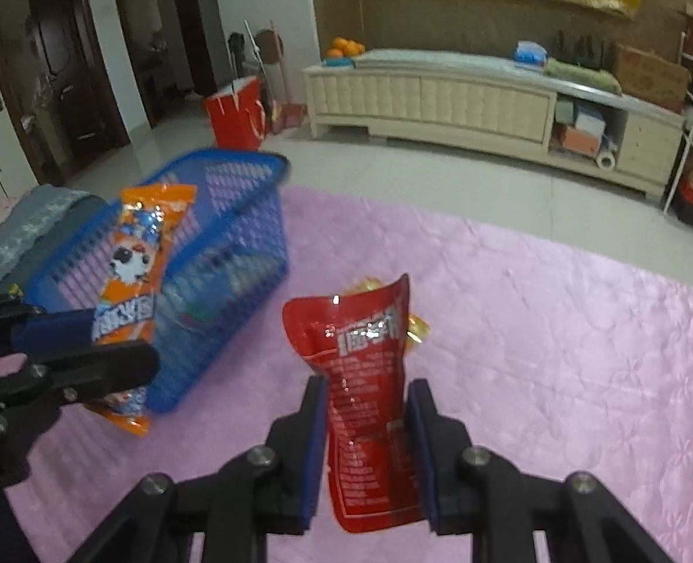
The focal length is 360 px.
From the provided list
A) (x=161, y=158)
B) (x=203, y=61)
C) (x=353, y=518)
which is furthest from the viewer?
(x=203, y=61)

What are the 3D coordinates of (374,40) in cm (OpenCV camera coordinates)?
(12.8, -130.2, 162.0)

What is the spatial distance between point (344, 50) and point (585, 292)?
1.626 meters

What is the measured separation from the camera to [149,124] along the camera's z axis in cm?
267.2

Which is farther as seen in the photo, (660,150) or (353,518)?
(660,150)

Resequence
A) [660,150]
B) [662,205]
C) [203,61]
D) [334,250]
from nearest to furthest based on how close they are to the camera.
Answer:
[334,250] → [660,150] → [662,205] → [203,61]

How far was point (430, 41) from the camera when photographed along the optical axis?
4.907 ft

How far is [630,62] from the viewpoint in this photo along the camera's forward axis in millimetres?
880

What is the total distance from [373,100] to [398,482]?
65.55 inches

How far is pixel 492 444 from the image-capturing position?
0.239 m

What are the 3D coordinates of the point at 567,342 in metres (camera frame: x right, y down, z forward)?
(0.208, 0.057, 0.290)

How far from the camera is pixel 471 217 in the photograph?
1.172m

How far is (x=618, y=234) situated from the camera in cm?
103.1

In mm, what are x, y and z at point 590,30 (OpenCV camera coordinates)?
(1076, -1168, 1045)

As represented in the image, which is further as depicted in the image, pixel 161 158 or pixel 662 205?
pixel 161 158

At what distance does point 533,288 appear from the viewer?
1.124 ft

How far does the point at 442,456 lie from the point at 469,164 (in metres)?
1.536

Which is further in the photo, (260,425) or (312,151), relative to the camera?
(312,151)

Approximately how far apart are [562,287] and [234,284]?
33.5 centimetres

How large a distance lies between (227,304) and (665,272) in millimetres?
1333

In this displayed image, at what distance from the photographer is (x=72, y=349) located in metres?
0.099

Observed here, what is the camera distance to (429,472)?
0.078 metres

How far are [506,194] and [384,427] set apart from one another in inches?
52.36
